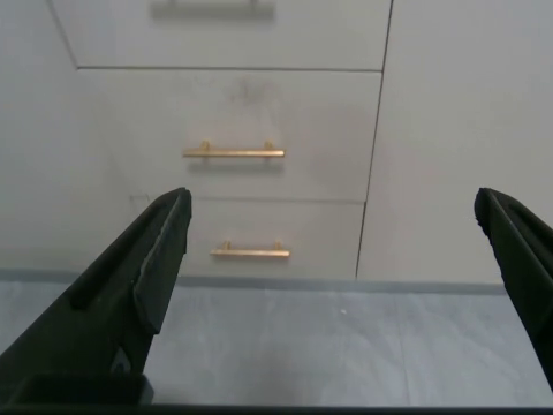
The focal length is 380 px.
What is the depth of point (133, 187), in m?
0.653
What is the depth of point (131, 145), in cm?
59.1
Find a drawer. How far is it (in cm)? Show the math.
Pixel: (175, 34)
Endpoints: (66, 35), (385, 35)
Size in pixels = 385 − 66 = 319 px
Real size ≈ 40.1 cm
Depth = focal length × real size ÷ size in pixels = 380 × 40.1 ÷ 319 = 47.8 cm
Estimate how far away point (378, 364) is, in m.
0.693
